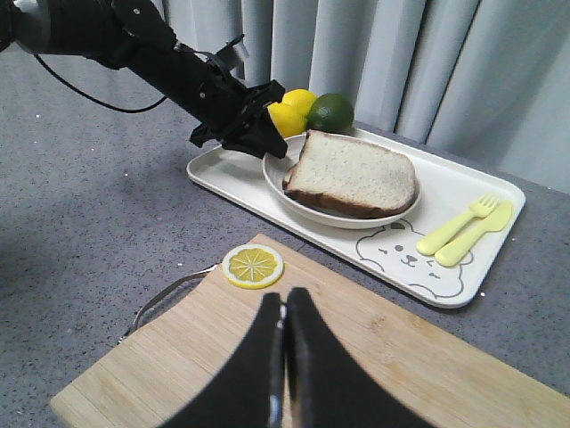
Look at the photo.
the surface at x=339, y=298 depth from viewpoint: 395 mm
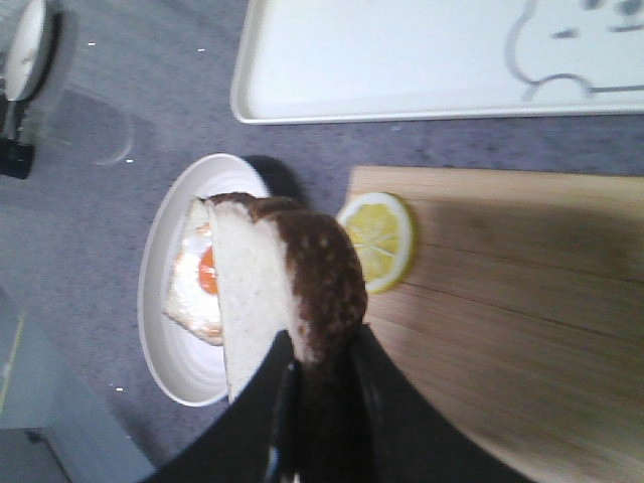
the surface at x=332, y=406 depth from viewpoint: 96 mm
